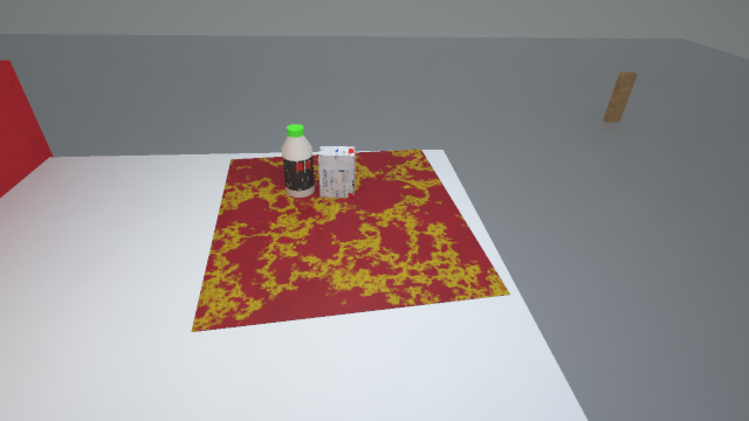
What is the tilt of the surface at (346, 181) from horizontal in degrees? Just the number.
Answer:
90
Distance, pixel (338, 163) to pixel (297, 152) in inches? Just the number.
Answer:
3.0
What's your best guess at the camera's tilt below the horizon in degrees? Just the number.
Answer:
34
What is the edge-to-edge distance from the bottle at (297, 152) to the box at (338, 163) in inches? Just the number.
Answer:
0.6
